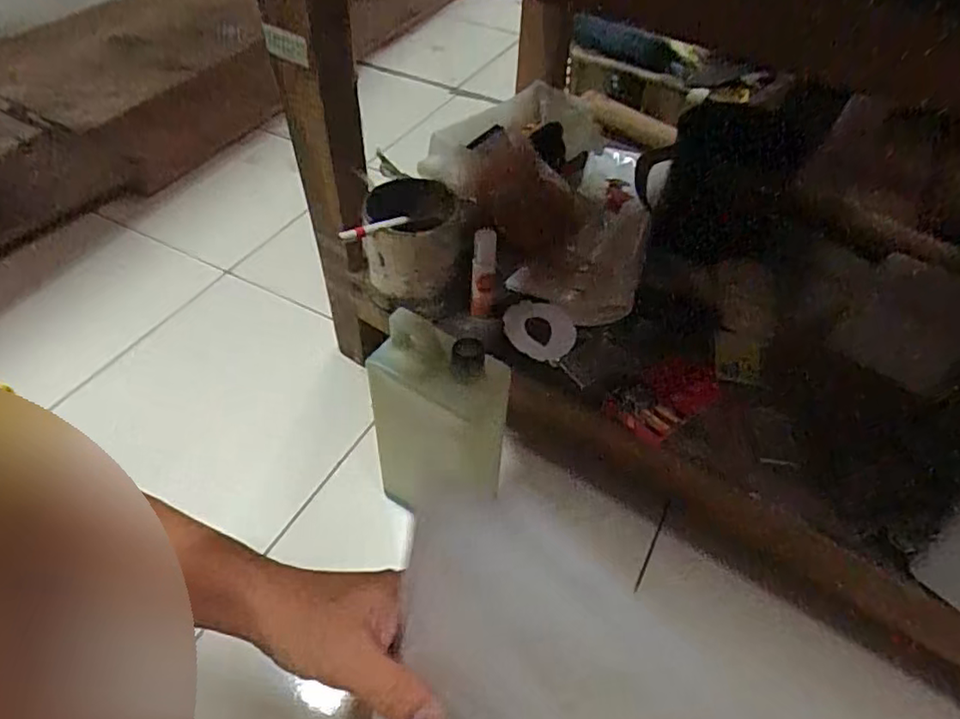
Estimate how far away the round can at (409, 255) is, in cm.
55.2
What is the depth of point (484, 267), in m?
0.524
